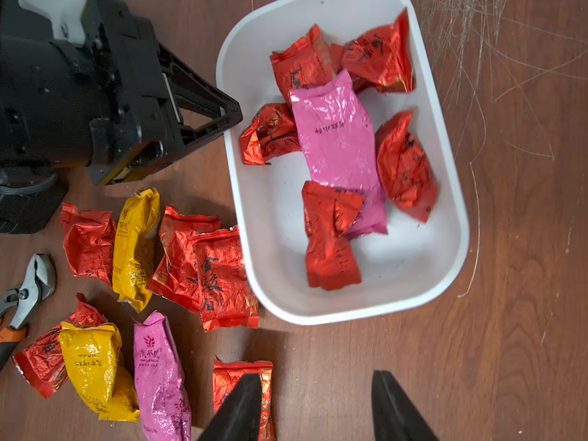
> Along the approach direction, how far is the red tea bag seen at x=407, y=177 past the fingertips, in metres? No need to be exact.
Roughly 0.15 metres ahead of the tips.
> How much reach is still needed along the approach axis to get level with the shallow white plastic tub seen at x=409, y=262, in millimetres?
147 millimetres or so.
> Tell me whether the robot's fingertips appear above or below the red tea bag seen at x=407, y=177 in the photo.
In the photo, the robot's fingertips are below the red tea bag seen at x=407, y=177.
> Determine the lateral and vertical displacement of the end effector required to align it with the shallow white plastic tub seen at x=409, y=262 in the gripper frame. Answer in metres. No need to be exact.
The gripper should go 0.08 metres to the right and 0.04 metres down.
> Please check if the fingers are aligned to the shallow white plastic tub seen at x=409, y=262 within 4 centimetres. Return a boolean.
false
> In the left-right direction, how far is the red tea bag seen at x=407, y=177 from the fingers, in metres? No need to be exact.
That's 0.07 metres to the right.
